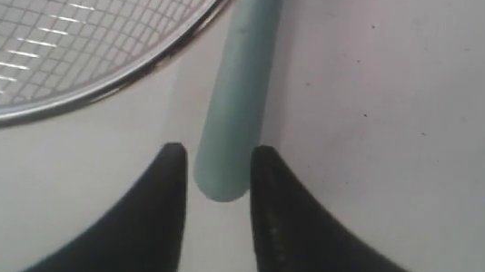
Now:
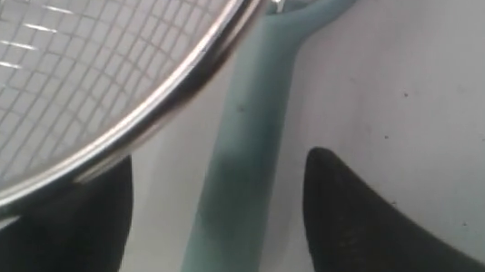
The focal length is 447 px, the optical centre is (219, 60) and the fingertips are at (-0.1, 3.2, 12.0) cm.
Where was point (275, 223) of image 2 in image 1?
[270, 129]
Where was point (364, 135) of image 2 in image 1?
[339, 59]
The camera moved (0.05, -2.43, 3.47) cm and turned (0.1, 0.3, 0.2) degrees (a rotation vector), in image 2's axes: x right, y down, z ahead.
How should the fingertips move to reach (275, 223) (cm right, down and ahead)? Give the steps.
In image 1: (270, 129)
Lens distortion: small
With the camera's turn undone = (270, 129) rotated by (-0.1, -0.3, -0.2) degrees = (268, 130)
Parallax in y = 130 - 223 = -93 px
Pixels from centre = 130 - 60 = 70 px
Depth = (focal length * move down - pixels from centre * move ahead) / parallax = (447 * (-2.43) - 70 * 3.47) / (-93) = (-1086.21 - 242.9) / (-93) = -1329.11 / (-93) = 14.3 cm
Right of the camera = (x - centre x) * depth / focal length = (275 - 219) * 14.3 / 447 = 1.8 cm
Down from the camera = (y - centre y) * depth / focal length = (223 - 60) * 14.3 / 447 = 5.2 cm
From the fingertips = (right, down, depth) - fingertips = (1.8, 5.2, 14.3) - (-0.1, 3.2, 12.0) = (1.9, 2.0, 2.3) cm
Between the fingers? no
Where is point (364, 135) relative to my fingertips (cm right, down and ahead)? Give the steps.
In image 1: (339, 59)
Lens distortion: small
With the camera's turn undone = (339, 59) rotated by (-0.1, -0.3, -0.2) degrees = (336, 59)
Parallax in y = 59 - 135 = -76 px
Pixels from centre = 59 - 60 = -1 px
Depth = (focal length * move down - pixels from centre * move ahead) / parallax = (447 * (-2.43) - (-1) * 3.47) / (-76) = (-1086.21 - (-3.47)) / (-76) = -1082.74 / (-76) = 14.2 cm
Right of the camera = (x - centre x) * depth / focal length = (364 - 219) * 14.2 / 447 = 4.6 cm
Down from the camera = (y - centre y) * depth / focal length = (135 - 60) * 14.2 / 447 = 2.4 cm
From the fingertips = (right, down, depth) - fingertips = (4.6, 2.4, 14.2) - (-0.1, 3.2, 12.0) = (4.7, -0.8, 2.2) cm
Between the fingers? no
